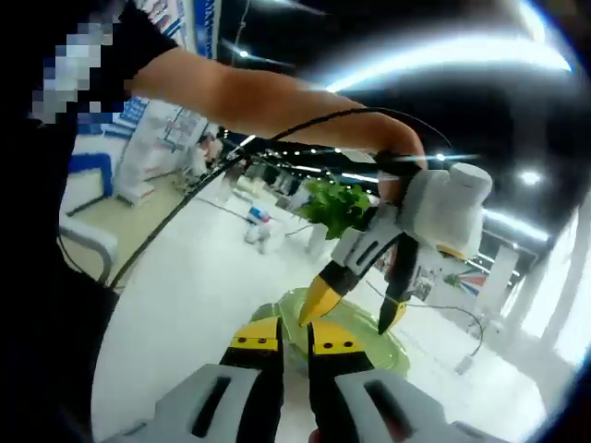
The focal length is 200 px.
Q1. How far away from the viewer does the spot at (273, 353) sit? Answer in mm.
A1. 71 millimeters

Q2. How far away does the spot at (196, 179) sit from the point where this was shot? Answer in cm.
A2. 361.1 centimeters

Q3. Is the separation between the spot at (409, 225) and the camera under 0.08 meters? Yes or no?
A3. No

